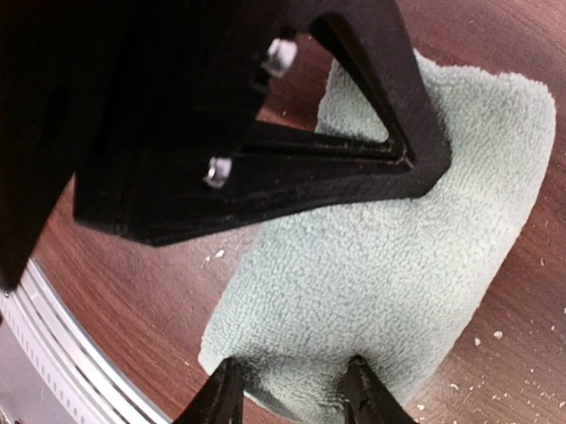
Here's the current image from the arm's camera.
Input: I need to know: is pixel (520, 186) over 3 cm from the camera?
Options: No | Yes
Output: Yes
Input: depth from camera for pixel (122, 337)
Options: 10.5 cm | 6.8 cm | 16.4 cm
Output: 16.4 cm
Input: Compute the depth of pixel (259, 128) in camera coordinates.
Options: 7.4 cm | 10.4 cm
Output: 7.4 cm
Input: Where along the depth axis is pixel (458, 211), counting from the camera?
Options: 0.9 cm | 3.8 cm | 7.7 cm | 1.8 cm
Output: 7.7 cm
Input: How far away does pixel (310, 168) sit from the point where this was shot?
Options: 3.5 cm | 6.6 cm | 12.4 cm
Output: 6.6 cm
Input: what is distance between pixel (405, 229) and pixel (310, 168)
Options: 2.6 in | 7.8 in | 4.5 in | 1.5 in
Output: 1.5 in
